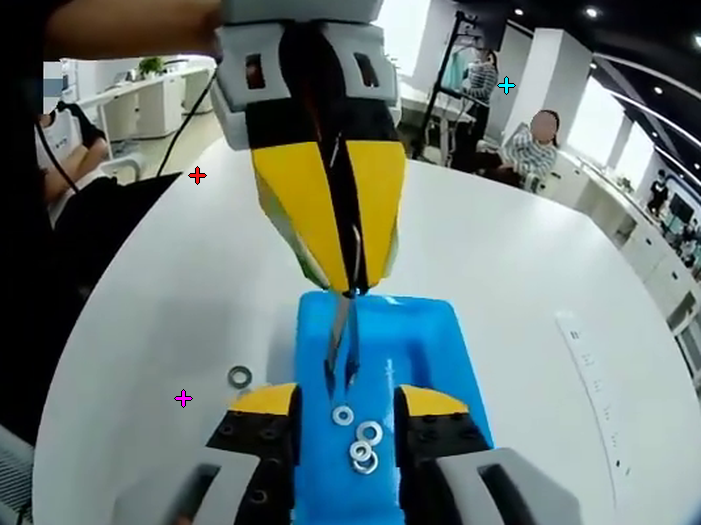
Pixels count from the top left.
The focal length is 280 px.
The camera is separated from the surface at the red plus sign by 40cm.
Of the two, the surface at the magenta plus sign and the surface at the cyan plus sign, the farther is the surface at the cyan plus sign.
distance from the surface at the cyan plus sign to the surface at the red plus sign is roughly 436cm
